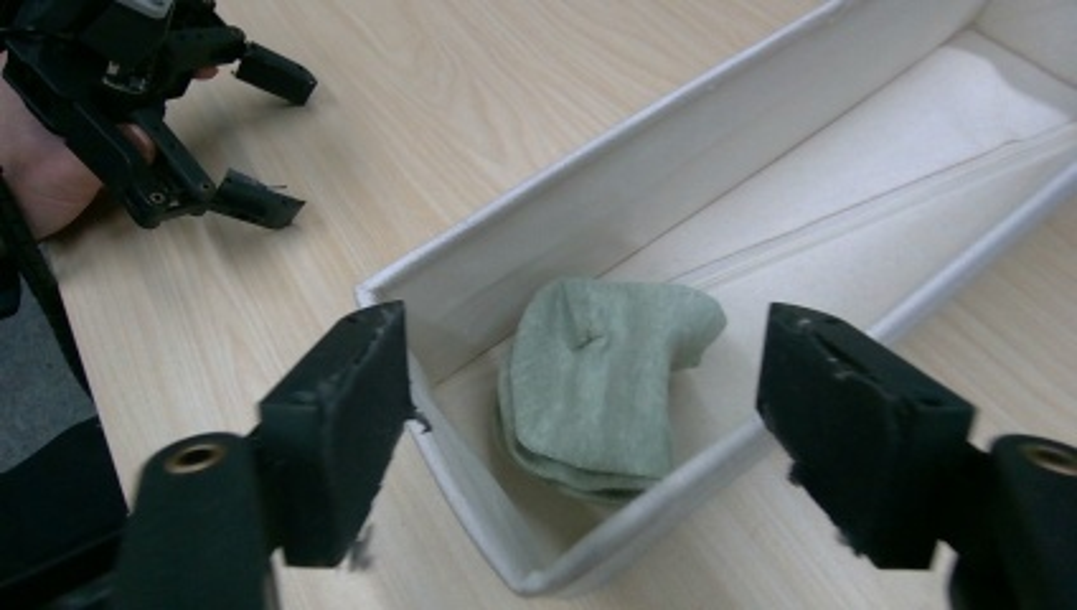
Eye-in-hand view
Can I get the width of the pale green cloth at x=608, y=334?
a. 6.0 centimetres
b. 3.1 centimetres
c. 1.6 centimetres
a. 6.0 centimetres
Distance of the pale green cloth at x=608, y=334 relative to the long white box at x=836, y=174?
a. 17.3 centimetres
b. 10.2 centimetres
a. 17.3 centimetres
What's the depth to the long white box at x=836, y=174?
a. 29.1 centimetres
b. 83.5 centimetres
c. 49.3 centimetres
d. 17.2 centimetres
a. 29.1 centimetres
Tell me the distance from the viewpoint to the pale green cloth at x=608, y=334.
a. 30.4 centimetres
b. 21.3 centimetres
b. 21.3 centimetres
